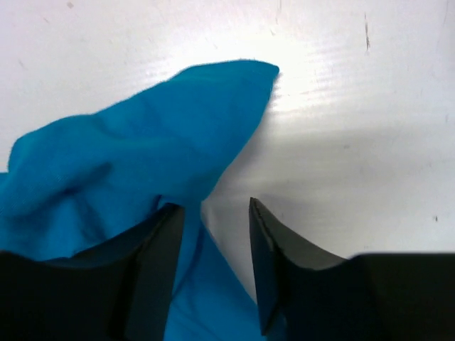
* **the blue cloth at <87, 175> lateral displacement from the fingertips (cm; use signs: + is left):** 6.8
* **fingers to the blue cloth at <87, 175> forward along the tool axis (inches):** 0.4
